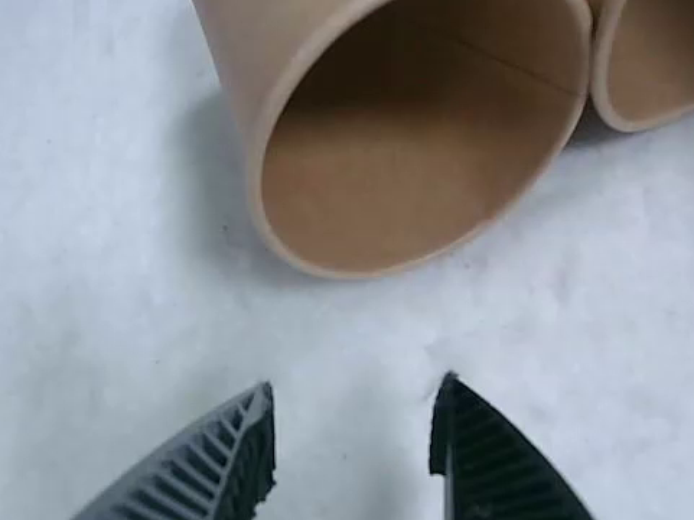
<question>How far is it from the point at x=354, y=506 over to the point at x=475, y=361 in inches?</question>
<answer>1.7 inches.</answer>
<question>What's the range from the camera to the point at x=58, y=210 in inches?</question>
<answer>7.6 inches.</answer>
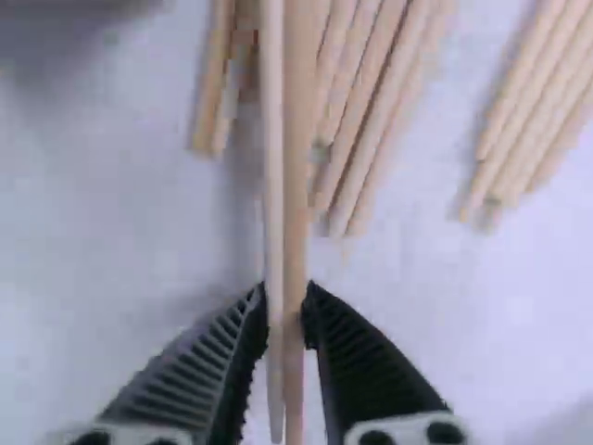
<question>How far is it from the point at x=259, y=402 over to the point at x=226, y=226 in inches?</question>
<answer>3.1 inches.</answer>
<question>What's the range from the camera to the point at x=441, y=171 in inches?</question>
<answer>5.2 inches.</answer>
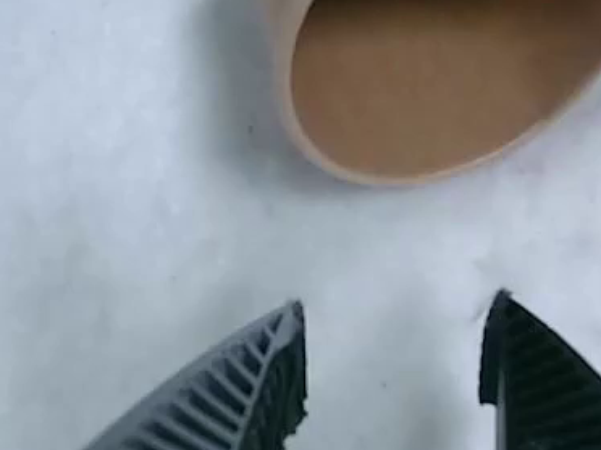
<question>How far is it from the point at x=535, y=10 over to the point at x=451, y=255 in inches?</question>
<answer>2.3 inches.</answer>
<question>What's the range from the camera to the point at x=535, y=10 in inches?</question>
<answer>6.2 inches.</answer>
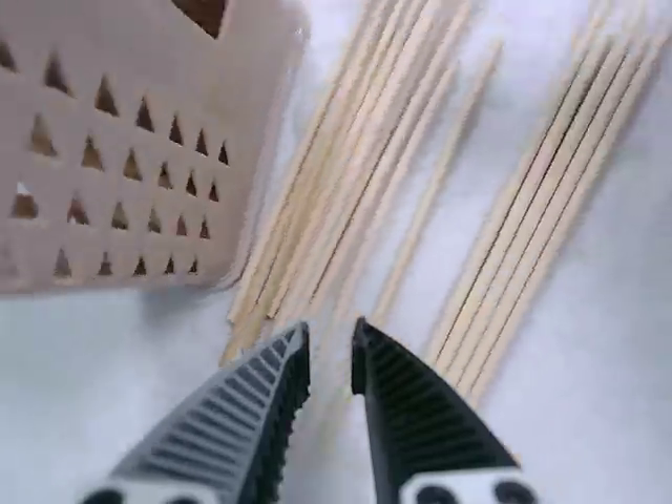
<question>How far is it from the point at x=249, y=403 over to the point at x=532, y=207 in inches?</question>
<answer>5.3 inches.</answer>
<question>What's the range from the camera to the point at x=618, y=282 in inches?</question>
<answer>6.8 inches.</answer>
